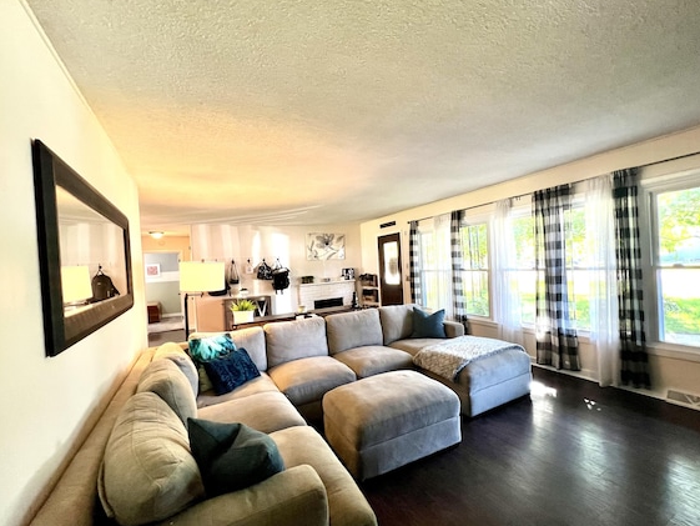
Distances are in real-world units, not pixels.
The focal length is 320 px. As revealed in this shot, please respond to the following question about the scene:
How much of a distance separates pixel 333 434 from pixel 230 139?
2297mm

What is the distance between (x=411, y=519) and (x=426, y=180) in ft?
11.0

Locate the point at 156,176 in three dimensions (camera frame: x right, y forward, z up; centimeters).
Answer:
(-191, 329, 86)

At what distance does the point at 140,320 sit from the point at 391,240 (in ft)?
15.2

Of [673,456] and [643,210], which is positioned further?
[643,210]

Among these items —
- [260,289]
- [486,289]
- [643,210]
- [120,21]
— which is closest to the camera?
[120,21]

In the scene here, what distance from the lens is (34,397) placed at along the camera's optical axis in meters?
1.07

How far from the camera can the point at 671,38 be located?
146 cm

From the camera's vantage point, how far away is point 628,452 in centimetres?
206

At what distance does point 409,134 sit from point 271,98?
1092 mm

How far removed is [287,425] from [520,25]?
2.42 metres

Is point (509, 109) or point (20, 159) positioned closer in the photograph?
point (20, 159)

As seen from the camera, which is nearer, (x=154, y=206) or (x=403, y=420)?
(x=403, y=420)

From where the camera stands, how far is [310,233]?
7511 mm

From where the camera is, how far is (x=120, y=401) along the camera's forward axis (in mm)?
1729

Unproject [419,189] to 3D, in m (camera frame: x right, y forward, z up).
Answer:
(0.98, 4.39, 1.02)

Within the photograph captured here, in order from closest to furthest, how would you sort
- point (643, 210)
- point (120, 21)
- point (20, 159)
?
point (20, 159), point (120, 21), point (643, 210)

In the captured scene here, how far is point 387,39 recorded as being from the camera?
4.68ft

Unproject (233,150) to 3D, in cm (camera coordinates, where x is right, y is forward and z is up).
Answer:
(-95, 271, 93)

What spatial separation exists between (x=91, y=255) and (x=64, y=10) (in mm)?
1049

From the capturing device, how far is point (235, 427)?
131 centimetres

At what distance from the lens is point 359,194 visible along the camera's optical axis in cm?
450

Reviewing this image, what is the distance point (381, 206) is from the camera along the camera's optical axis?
18.4ft
